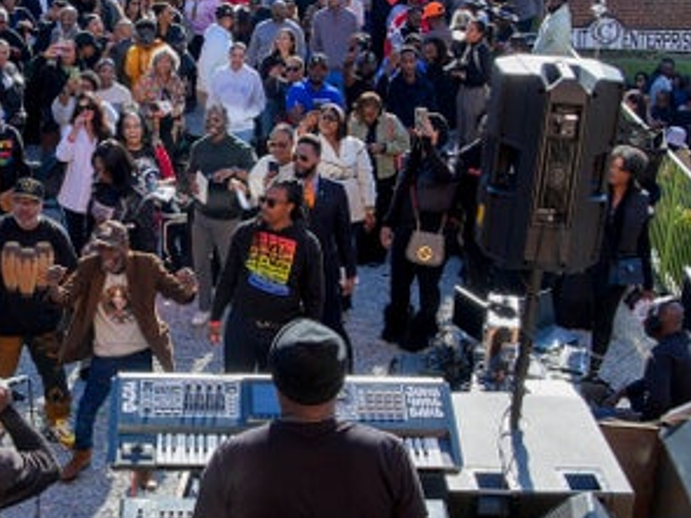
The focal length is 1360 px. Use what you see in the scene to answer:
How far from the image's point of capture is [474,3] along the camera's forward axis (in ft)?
51.7

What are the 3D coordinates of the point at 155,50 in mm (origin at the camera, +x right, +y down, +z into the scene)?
(-1757, -1929, 12542)

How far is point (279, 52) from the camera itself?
13299mm

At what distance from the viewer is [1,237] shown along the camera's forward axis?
7.46m

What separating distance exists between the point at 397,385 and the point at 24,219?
274cm

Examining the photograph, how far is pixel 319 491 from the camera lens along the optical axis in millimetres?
3916

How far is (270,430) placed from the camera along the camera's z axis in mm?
3995

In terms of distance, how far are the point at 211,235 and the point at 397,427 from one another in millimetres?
3932

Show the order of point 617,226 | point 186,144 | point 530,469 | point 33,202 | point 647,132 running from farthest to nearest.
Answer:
1. point 186,144
2. point 647,132
3. point 617,226
4. point 33,202
5. point 530,469

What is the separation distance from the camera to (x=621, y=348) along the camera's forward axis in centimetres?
1035

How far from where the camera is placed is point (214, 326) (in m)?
7.84

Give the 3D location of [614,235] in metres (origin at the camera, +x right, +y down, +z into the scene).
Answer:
(1.68, -0.14, 8.88)

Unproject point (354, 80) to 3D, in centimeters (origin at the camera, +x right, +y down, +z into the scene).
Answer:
(7, -159, 1238)

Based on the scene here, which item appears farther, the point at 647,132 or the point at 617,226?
the point at 647,132

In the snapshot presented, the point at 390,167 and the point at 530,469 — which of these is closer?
the point at 530,469

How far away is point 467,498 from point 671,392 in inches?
85.6

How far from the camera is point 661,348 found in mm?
7463

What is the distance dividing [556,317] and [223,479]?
5.51 meters

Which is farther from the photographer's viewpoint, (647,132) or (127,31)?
(127,31)

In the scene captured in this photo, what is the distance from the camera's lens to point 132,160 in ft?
31.7

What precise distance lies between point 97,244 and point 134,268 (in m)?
0.24

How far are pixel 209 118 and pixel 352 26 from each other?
5564mm

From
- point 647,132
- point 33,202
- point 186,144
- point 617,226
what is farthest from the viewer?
point 186,144
